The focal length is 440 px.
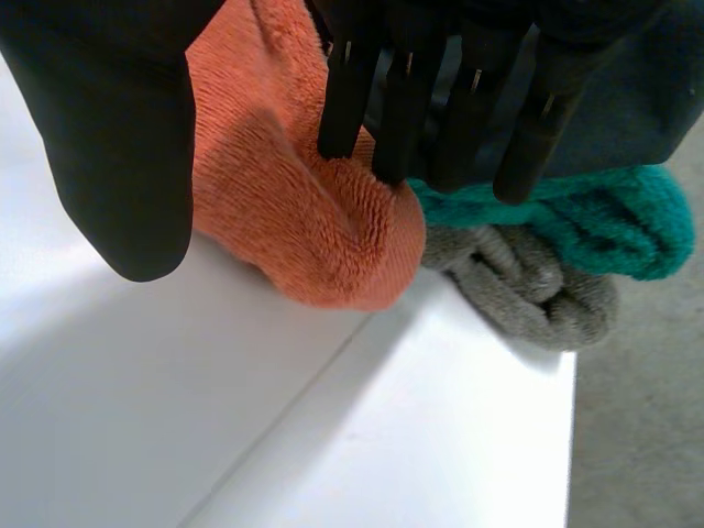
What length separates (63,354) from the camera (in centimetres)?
11.0

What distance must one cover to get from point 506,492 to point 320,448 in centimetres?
9.4

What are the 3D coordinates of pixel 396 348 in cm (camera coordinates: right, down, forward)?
(2.1, 3.8, 18.9)

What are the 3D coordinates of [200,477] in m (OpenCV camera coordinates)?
(-0.040, 0.059, 0.117)

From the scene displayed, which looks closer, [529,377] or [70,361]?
[70,361]

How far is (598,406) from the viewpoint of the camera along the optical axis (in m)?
0.716

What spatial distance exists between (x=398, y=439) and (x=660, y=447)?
2.483ft

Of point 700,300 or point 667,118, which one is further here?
point 700,300

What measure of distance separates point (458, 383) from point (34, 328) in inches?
6.48

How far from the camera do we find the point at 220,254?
158 mm

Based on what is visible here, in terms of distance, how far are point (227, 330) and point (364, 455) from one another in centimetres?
6.5

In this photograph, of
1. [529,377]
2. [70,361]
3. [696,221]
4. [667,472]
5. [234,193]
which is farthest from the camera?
[667,472]

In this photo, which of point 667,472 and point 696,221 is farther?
point 667,472

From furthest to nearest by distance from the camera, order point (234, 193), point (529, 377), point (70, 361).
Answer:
point (529, 377)
point (234, 193)
point (70, 361)

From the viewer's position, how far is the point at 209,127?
0.427 feet

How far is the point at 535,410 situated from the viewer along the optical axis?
227 mm

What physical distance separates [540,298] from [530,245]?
0.030 metres

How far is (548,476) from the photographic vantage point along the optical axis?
0.676 feet

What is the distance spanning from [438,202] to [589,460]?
2.520 ft

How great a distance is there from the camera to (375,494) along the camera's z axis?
0.478 feet

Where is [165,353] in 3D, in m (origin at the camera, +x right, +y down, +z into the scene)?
(-0.053, 0.027, 0.126)

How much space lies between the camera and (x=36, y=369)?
0.105 metres

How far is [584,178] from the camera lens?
0.194 m
